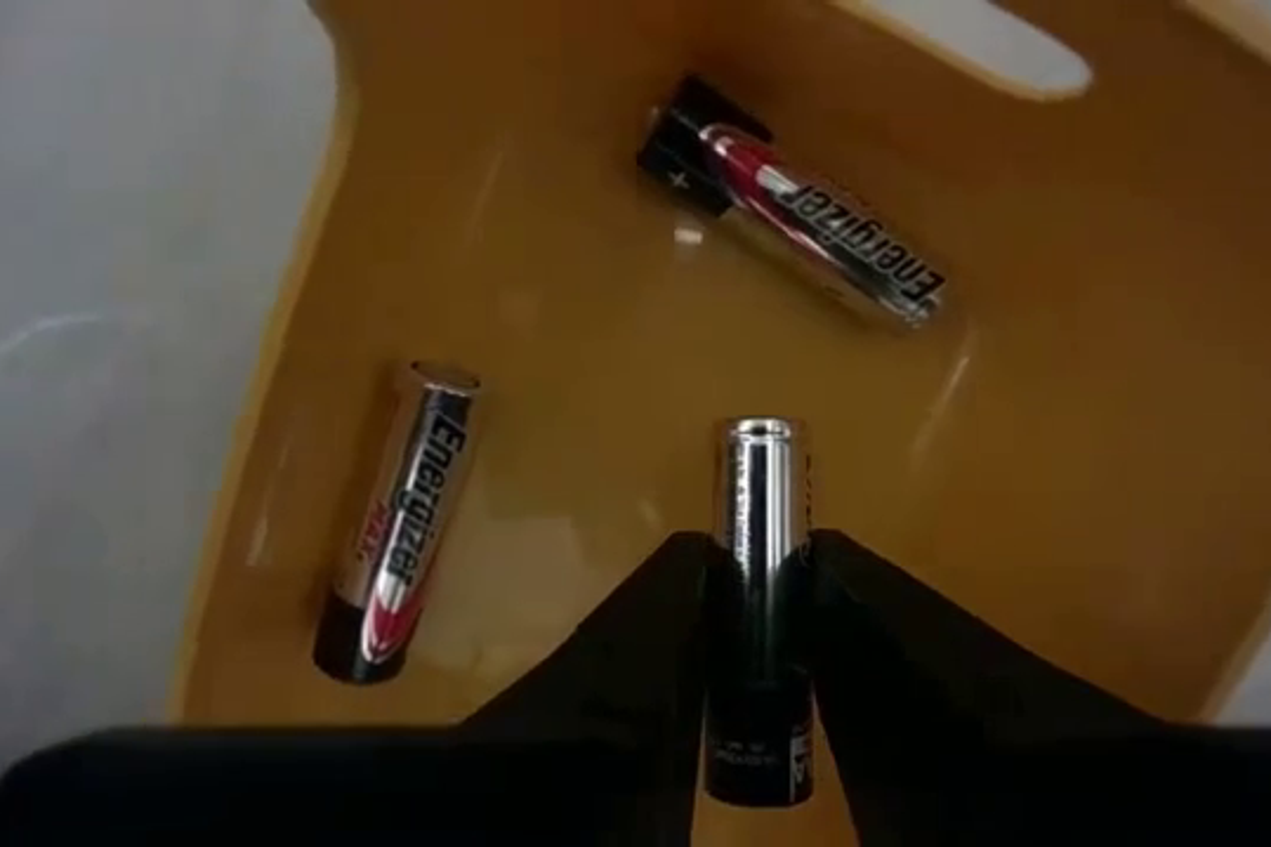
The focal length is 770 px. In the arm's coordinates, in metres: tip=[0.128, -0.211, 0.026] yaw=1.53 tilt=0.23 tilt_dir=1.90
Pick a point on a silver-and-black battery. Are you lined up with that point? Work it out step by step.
Silver-and-black battery: at (760, 510)
Spot straight below the gripper: (749, 564)
Error right in the picture ≈ -0.003 m
Error up in the picture ≈ 0.013 m
Picture right, in the arm's axes = (cos(yaw), sin(yaw)) = (cos(1.53), sin(1.53)) = (0.041, 0.999)
Picture up, in the arm's axes = (-sin(yaw), cos(yaw)) = (-0.999, 0.041)
Move = error right · picture right + error up · picture up = -0.003 · (0.041, 0.999) + 0.013 · (-0.999, 0.041) = (-0.013, -0.002) m
Target = tip + move = (0.128, -0.211) + (-0.013, -0.002) = (0.115, -0.213) m
Length of the move = √((-0.013)² + (-0.002)²) = 0.013 m
Lined up (within 0.02 m)? 0.013 < 0.02, so yes
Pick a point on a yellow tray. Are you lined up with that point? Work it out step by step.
Yellow tray: at (1241, 404)
Spot straight below the gripper: (749, 564)
Error right in the picture ≈ 0.051 m
Error up in the picture ≈ 0.026 m
Picture right, in the arm's axes = (cos(yaw), sin(yaw)) = (cos(1.53), sin(1.53)) = (0.041, 0.999)
Picture up, in the arm's axes = (-sin(yaw), cos(yaw)) = (-0.999, 0.041)
Move = error right · picture right + error up · picture up = 0.051 · (0.041, 0.999) + 0.026 · (-0.999, 0.041) = (-0.024, 0.052) m
Target = tip + move = (0.128, -0.211) + (-0.024, 0.052) = (0.104, -0.159) m
Length of the move = √((-0.024)² + 0.052²) = 0.057 m
Lined up (within 0.02 m)? 0.057 ≥ 0.02, so no
